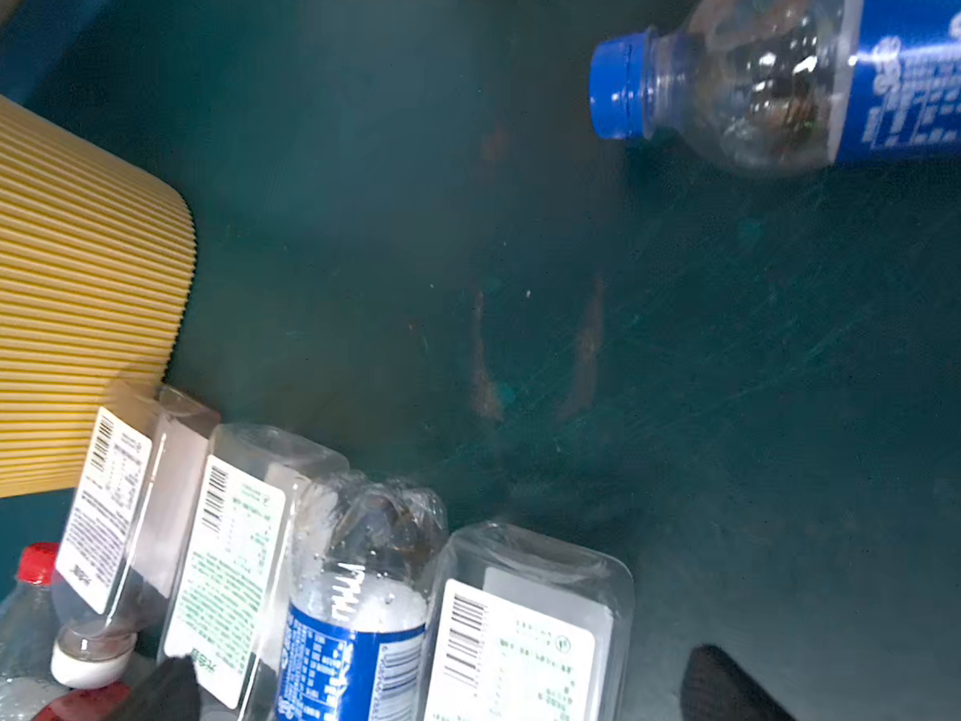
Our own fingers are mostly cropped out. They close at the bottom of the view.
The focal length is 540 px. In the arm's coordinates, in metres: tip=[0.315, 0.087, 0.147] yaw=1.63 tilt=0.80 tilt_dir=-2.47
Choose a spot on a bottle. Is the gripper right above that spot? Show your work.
Bottle: pixel (919, 39)
Spot straight below the gripper: (568, 576)
Offset right in the picture ≈ 0.097 m
Offset up in the picture ≈ 0.128 m
Picture right, in the arm's axes = (cos(yaw), sin(yaw)) = (cos(1.63), sin(1.63)) = (-0.059, 0.998)
Picture up, in the arm's axes = (-sin(yaw), cos(yaw)) = (-0.998, -0.059)
Move = offset right × picture right + offset up × picture up = 0.097 × (-0.059, 0.998) + 0.128 × (-0.998, -0.059) = (-0.133, 0.089) m
Goal = tip + move = (0.315, 0.087) + (-0.133, 0.089) = (0.182, 0.176) m
Distance to move = √((-0.133)² + 0.089²) = 0.160 m
Lined up (within 0.02 m)? 0.160 ≥ 0.02, so no
